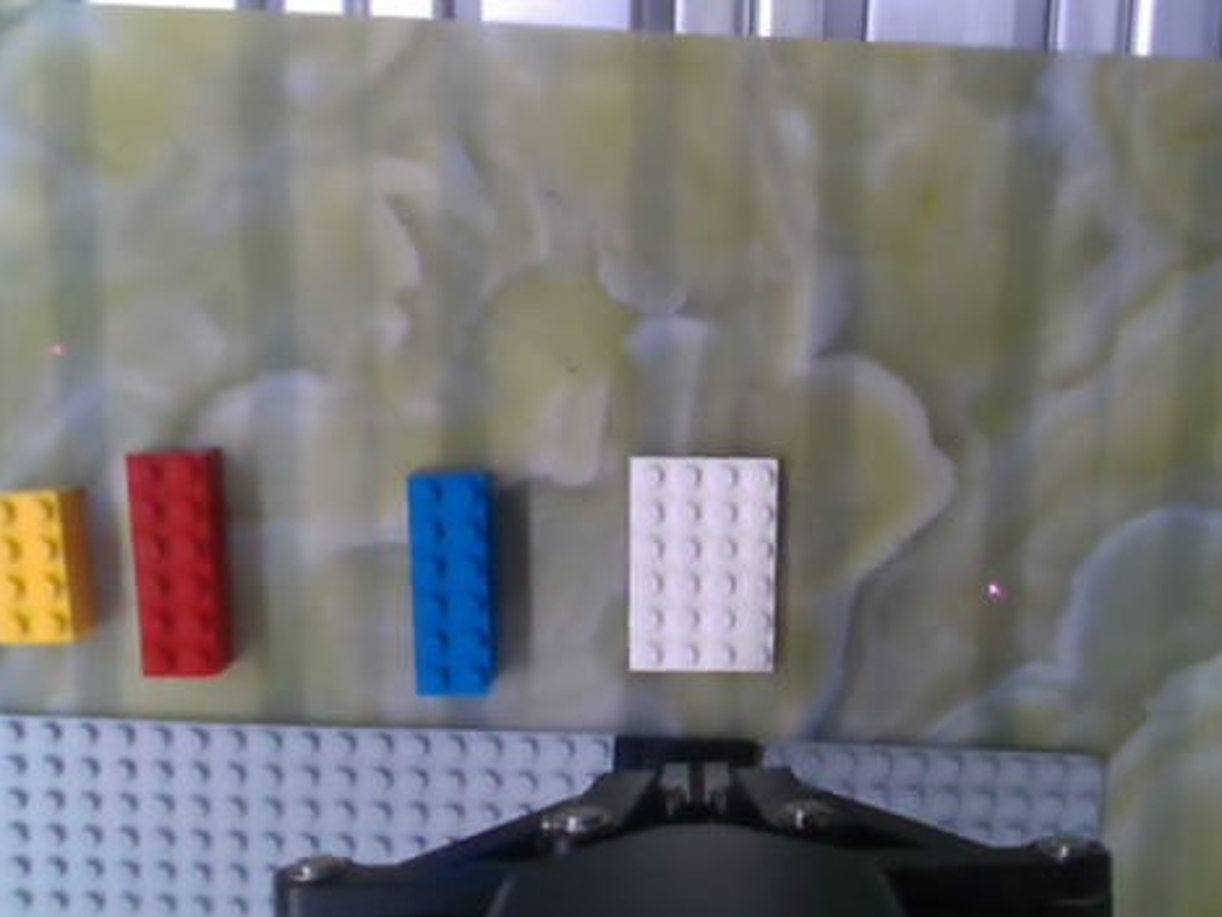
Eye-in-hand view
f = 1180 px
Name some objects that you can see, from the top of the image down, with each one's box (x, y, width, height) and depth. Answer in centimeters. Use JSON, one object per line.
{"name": "red lego brick", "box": [125, 449, 107, 228], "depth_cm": 24.6}
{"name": "white lego brick", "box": [629, 457, 149, 214], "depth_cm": 25.8}
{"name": "blue lego brick", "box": [407, 473, 87, 222], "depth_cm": 25.0}
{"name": "white lego brick", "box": [762, 745, 342, 101], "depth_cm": 27.1}

